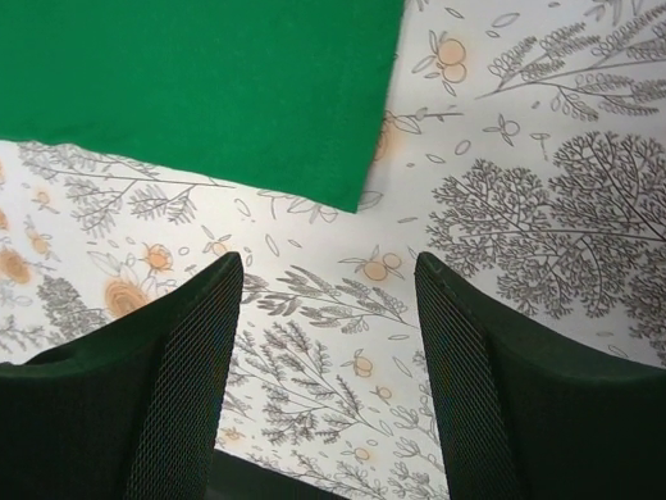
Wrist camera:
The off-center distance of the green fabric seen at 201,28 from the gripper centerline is 5.8 cm to the left.
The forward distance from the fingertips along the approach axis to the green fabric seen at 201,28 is 12.1 cm.
